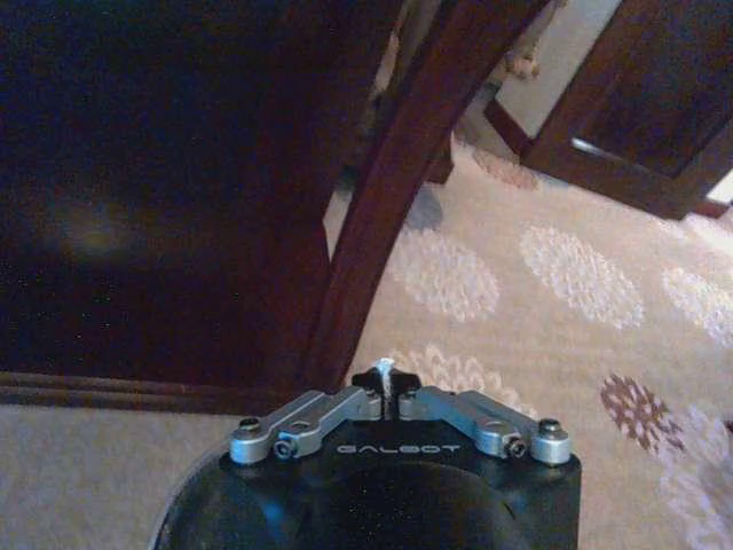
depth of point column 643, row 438 around 38.0 inches
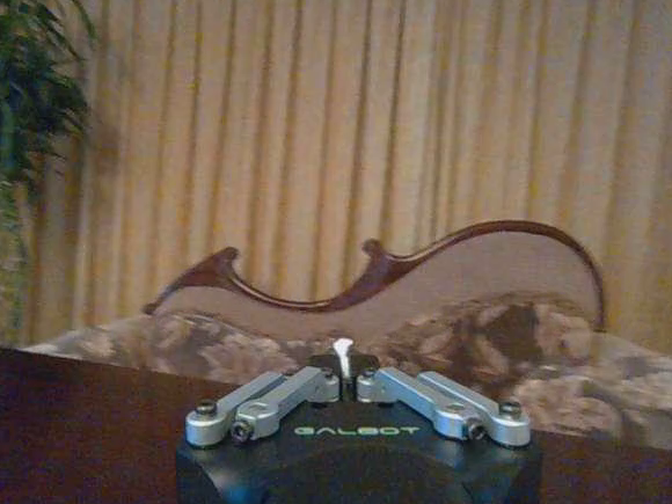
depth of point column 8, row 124 around 65.1 inches
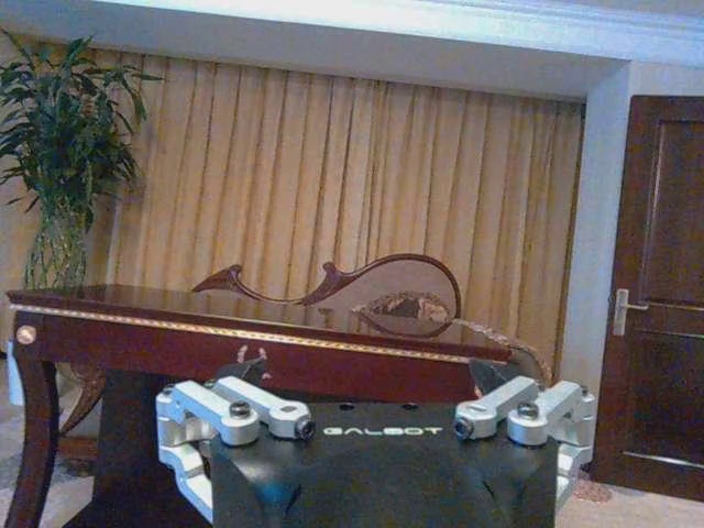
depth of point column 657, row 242 around 85.0 inches
